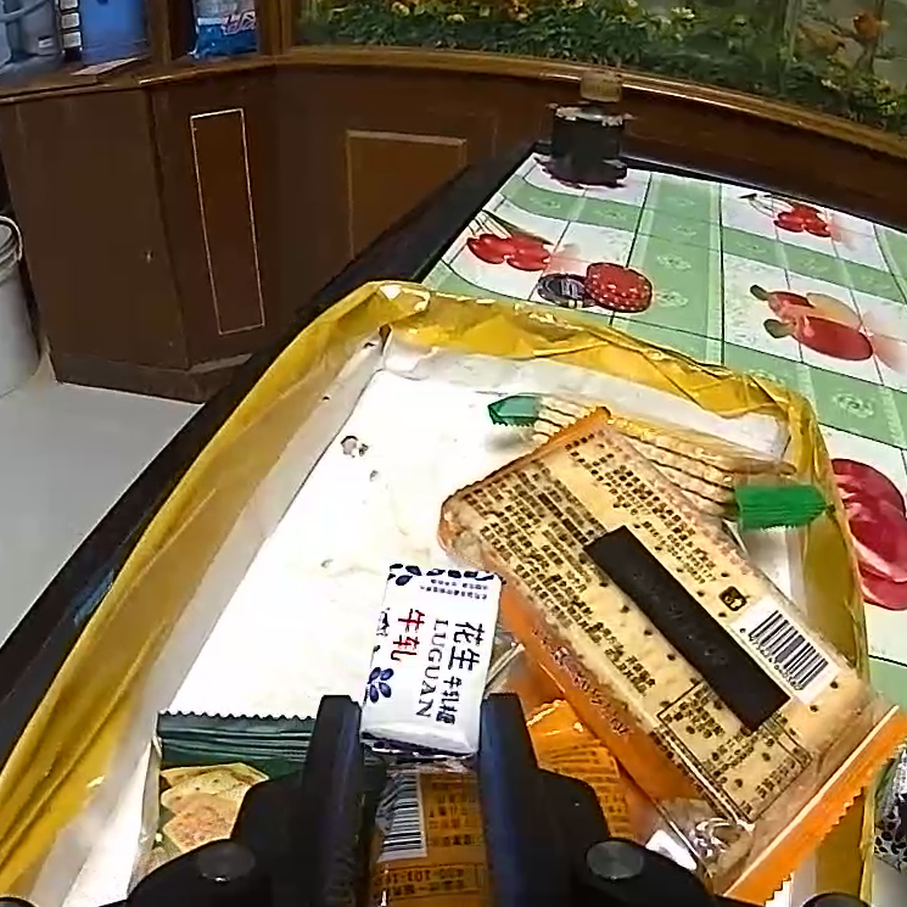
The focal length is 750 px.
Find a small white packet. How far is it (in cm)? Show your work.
Position in the image: (436, 617)
Edges: (374, 648), (489, 665)
Apparent size = √((489 - 374)² + (665 - 648)²) = 116 px
Real size ≈ 1.9 cm
Depth = focal length · real size / apparent size = 750 · 1.9 / 116 = 12.3 cm
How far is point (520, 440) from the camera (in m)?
0.288
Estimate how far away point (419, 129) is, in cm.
120.2
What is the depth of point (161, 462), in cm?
28.9
